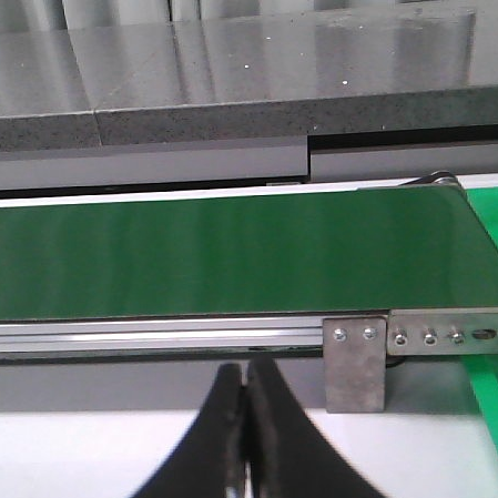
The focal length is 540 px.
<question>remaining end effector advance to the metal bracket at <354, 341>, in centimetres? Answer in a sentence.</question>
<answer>Counting only the direction the gripper points, the metal bracket at <354, 341> is ahead of the jaw tips by 15.6 centimetres.</answer>
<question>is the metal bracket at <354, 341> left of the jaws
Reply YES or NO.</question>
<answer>NO</answer>
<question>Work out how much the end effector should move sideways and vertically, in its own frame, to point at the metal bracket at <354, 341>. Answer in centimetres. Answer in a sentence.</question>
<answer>The sideways and vertical offset from the gripper's axis to the metal bracket at <354, 341> is 5.8 centimetres right and 7.4 centimetres down.</answer>
